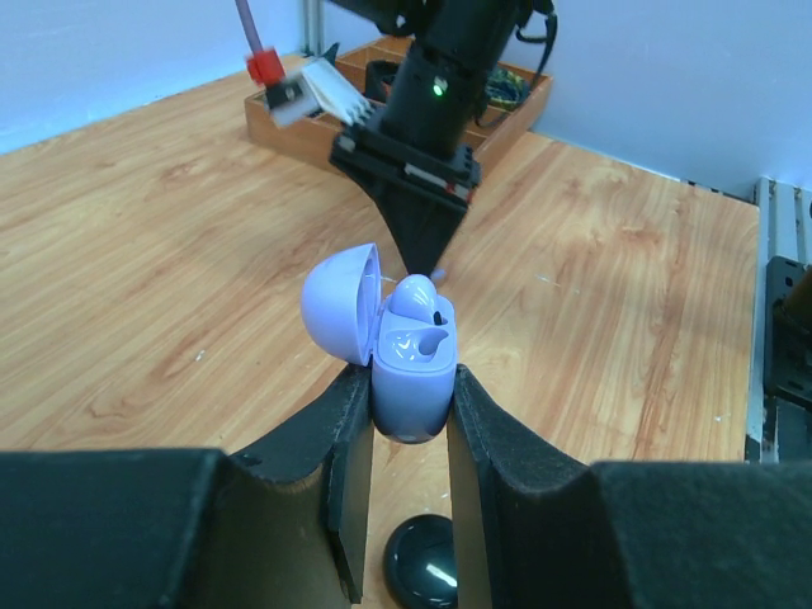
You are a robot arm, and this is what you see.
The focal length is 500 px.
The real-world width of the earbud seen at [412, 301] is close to 12 mm.
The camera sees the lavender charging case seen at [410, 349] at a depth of 120 mm.
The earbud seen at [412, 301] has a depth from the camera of 132 mm.
